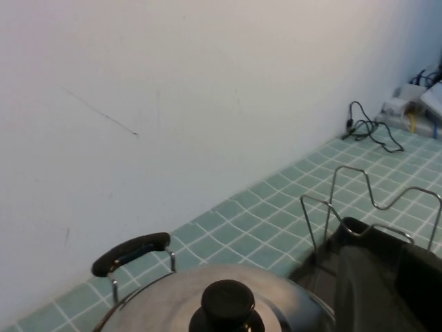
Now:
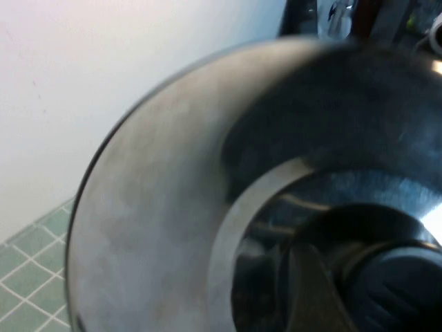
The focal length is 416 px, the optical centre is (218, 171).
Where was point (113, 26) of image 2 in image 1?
[304, 31]
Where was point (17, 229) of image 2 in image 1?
[233, 191]
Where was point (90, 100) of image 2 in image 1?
[285, 92]
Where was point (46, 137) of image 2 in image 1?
[255, 120]
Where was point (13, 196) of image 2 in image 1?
[232, 164]
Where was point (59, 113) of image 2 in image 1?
[264, 101]
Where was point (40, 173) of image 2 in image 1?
[249, 149]
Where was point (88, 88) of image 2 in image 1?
[284, 82]
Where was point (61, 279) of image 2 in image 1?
[267, 226]
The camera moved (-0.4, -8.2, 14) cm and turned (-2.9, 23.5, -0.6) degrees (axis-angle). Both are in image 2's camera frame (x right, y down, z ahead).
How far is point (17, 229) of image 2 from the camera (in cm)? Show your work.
Match in image 1: (233, 191)
Lens distortion: small
Without the rotation = (233, 191) rotated by (2.9, -23.5, 0.6) degrees = (55, 170)
Disparity in y = 170 - 229 = -59 px
Pixels from centre = 170 - 171 = -1 px
Depth = (focal length * move down - pixels from centre * move ahead) / disparity = (416 * (-8.2) - (-1) * 14) / (-59) = (-3411.2 - (-14)) / (-59) = -3397.2 / (-59) = 57.6 cm
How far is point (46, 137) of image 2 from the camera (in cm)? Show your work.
Match in image 1: (255, 120)
Lens distortion: small
Without the rotation = (255, 120) rotated by (2.9, -23.5, 0.6) degrees = (80, 95)
Disparity in y = 95 - 137 = -42 px
Pixels from centre = 95 - 171 = -76 px
Depth = (focal length * move down - pixels from centre * move ahead) / disparity = (416 * (-8.2) - (-76) * 14) / (-42) = (-3411.2 - (-1064)) / (-42) = -2347.2 / (-42) = 55.9 cm
